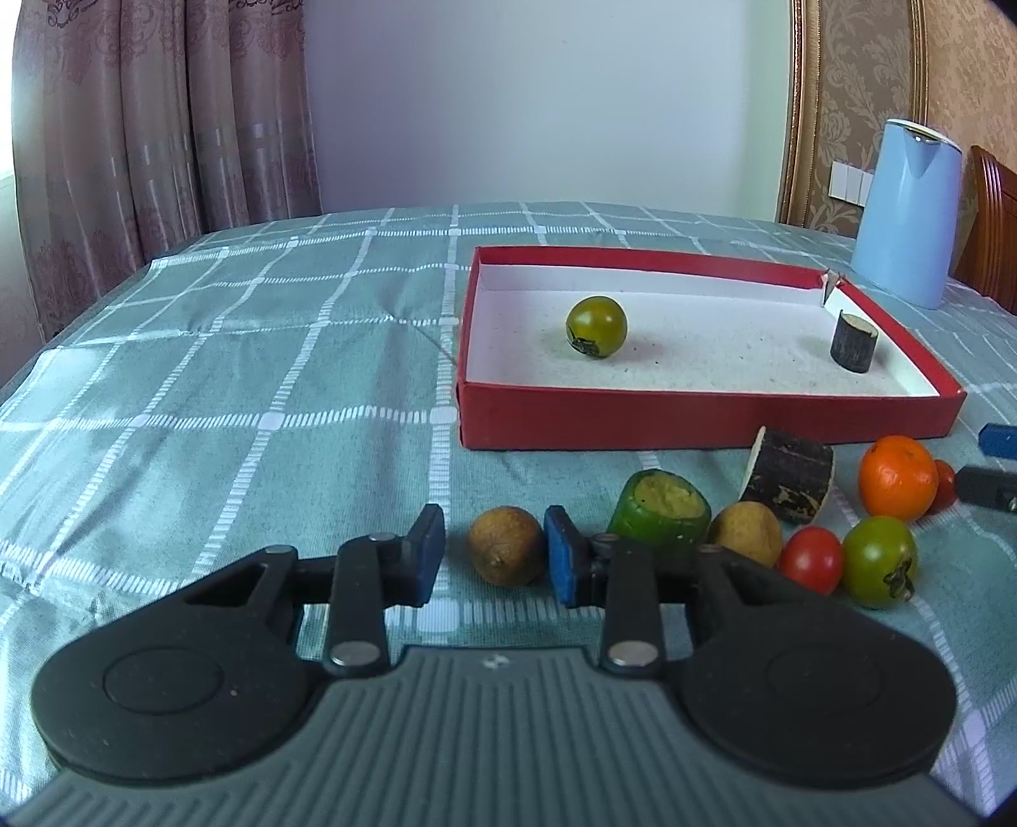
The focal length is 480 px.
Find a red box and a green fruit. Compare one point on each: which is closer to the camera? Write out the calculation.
Red box: at (732, 337), depth ≈ 29.8 cm
Green fruit: at (595, 326), depth ≈ 25.4 cm
Comparison: 25.4 < 29.8
Closer: green fruit
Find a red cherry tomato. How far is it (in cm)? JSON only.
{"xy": [810, 558], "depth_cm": 13.1}
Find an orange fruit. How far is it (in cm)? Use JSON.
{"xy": [898, 481], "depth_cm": 15.1}
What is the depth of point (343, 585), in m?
0.080
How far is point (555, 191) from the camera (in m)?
1.110
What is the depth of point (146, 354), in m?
0.286
